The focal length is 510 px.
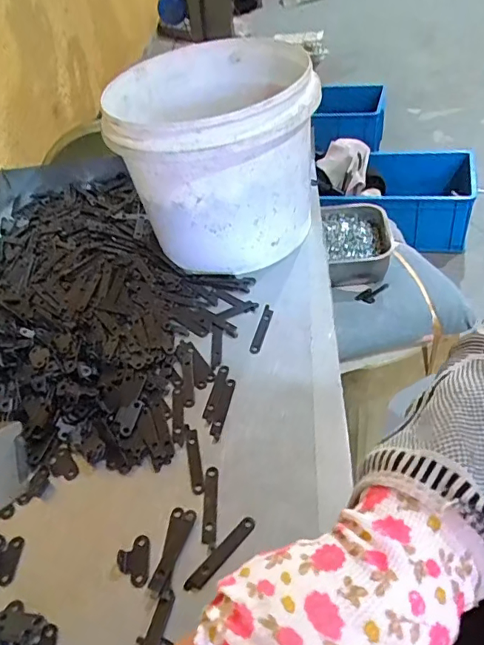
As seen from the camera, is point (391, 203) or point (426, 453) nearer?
point (426, 453)

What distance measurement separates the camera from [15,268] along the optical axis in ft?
1.76

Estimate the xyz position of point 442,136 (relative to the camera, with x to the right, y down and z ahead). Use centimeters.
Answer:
(99.2, -92.3, 254.7)

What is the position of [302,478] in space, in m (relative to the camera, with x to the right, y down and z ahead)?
(0.039, 0.101, 0.332)

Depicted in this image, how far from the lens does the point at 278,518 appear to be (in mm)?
313

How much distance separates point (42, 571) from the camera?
31.4cm

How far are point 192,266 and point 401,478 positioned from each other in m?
0.31

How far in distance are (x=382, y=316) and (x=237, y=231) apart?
0.40 metres

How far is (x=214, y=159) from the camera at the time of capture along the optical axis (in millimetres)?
401

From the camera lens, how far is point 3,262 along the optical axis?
1.810 feet

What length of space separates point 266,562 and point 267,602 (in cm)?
2.1

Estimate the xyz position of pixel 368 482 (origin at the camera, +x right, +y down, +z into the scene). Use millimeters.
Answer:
(62, 78, 251)

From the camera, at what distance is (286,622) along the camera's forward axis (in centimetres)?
20.1

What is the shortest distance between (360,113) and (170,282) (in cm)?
187.2

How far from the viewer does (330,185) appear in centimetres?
177.7

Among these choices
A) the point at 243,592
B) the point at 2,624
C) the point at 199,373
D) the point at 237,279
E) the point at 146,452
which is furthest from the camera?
the point at 237,279

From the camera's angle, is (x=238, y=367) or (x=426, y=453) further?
(x=238, y=367)

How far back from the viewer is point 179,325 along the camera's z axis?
452 millimetres

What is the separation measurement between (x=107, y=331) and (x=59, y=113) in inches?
91.31

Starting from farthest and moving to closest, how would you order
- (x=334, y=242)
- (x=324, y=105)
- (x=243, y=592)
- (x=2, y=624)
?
(x=324, y=105) > (x=334, y=242) > (x=2, y=624) > (x=243, y=592)

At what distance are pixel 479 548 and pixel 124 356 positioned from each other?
292 millimetres

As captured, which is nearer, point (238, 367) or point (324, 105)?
point (238, 367)

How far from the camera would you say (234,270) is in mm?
491
